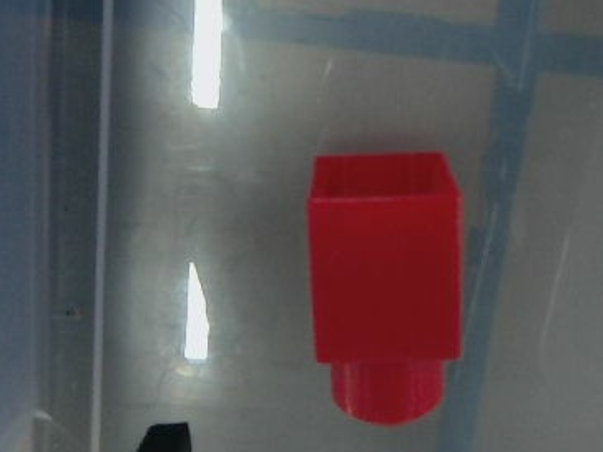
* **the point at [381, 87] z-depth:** 183 mm.
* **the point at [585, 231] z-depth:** 192 mm.
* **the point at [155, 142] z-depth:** 191 mm.
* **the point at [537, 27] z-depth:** 175 mm.
